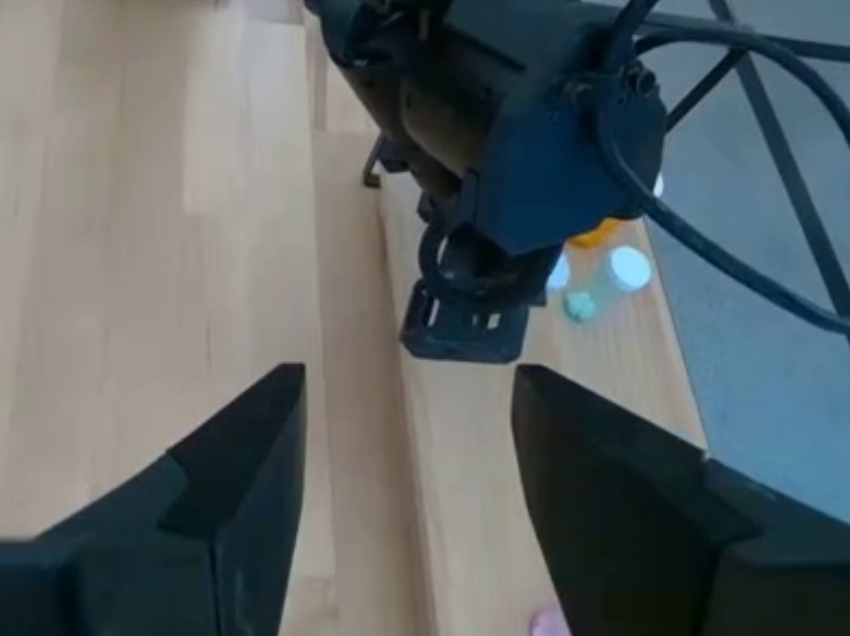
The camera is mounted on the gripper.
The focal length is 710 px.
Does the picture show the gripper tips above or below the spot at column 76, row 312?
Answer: below
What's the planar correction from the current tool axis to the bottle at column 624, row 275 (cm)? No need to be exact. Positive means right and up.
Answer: (16, -9)
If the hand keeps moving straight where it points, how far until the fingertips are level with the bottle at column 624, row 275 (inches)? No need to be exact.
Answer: 11
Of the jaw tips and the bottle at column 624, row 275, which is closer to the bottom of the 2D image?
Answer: the jaw tips
